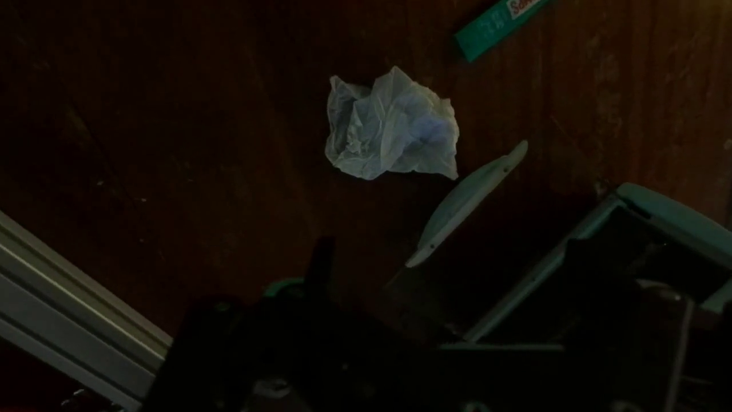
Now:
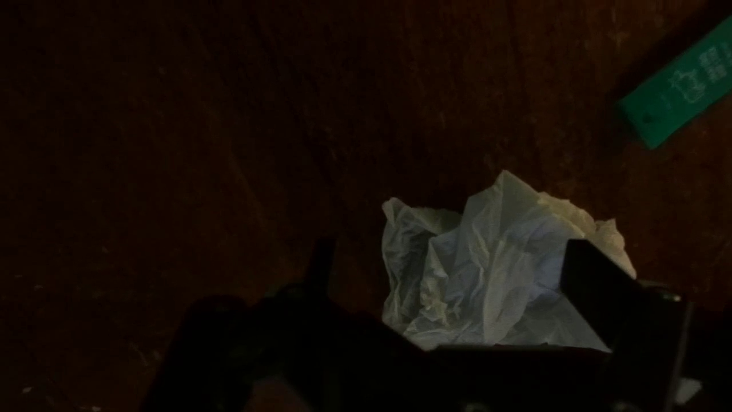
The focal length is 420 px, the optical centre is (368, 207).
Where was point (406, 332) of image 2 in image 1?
[337, 160]
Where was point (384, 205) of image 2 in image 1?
[330, 79]
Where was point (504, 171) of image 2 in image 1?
[395, 66]
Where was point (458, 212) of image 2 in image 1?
[370, 87]
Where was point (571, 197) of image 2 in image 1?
[429, 86]
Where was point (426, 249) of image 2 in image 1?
[351, 108]
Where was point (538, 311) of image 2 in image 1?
[410, 151]
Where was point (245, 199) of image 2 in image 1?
[251, 69]
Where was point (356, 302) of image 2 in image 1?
[310, 140]
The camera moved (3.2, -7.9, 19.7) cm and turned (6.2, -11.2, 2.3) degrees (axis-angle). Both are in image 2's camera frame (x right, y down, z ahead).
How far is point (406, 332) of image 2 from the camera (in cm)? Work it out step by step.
Same point in image 1: (337, 160)
Lens distortion: small
Without the rotation = (337, 160) rotated by (-6.2, 11.2, -2.3) degrees = (418, 205)
Disparity in y = 205 − 332 = -127 px
Pixels from centre = 205 − 207 = -2 px
Depth = (focal length × move down − pixels from centre × move ahead) ÷ disparity = (420 × (-7.9) − (-2) × 19.7) ÷ (-127) = (-3318 − (-39.4)) ÷ (-127) = -3278.6 ÷ (-127) = 25.8 cm
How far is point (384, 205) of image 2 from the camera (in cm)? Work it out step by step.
Same point in image 1: (330, 79)
Lens distortion: small
Without the rotation = (330, 79) rotated by (-6.2, 11.2, -2.3) degrees = (408, 127)
Disparity in y = 127 − 205 = -78 px
Pixels from centre = 127 − 207 = -80 px
Depth = (focal length × move down − pixels from centre × move ahead) ÷ disparity = (420 × (-7.9) − (-80) × 19.7) ÷ (-78) = (-3318 − (-1576)) ÷ (-78) = -1742 ÷ (-78) = 22.3 cm
